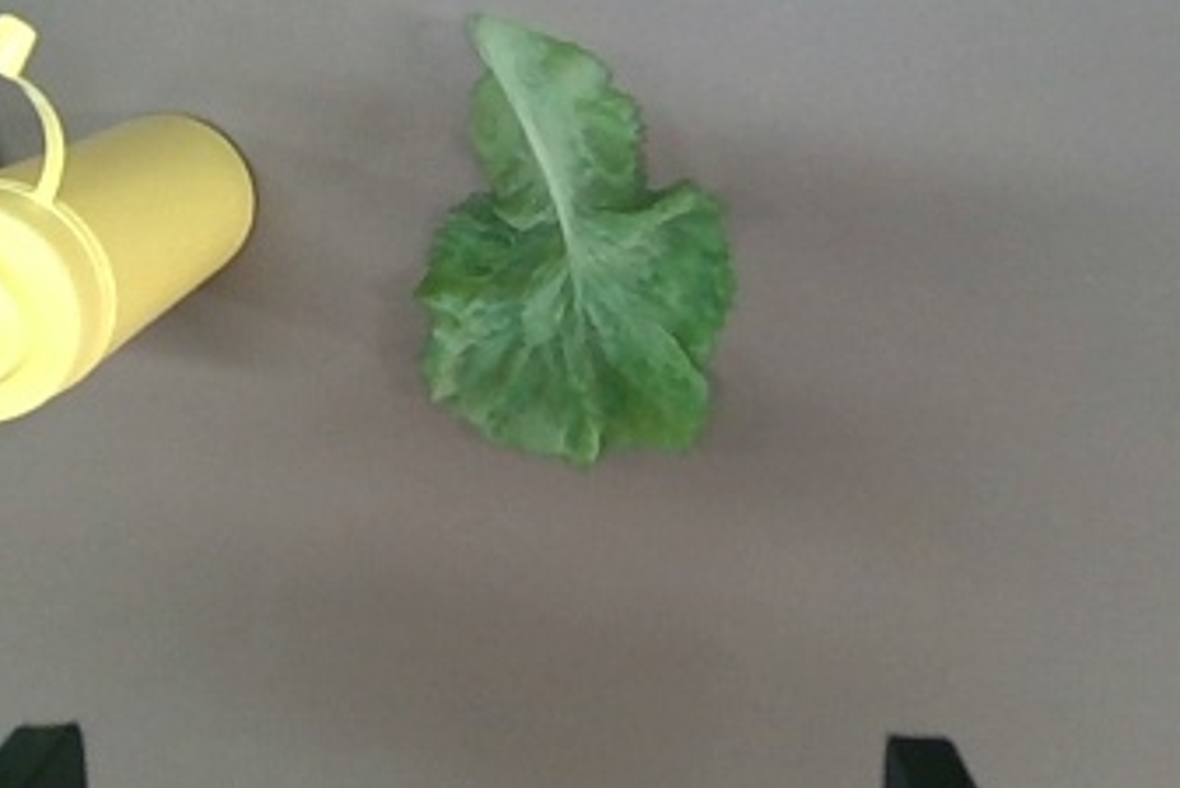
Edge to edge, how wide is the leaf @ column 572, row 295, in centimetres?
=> 11.0 centimetres.
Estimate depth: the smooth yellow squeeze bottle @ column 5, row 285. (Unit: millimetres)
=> 346 millimetres.
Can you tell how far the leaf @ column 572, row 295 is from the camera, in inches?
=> 19.6 inches.
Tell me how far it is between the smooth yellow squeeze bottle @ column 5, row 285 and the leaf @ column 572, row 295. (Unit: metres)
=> 0.209 metres.
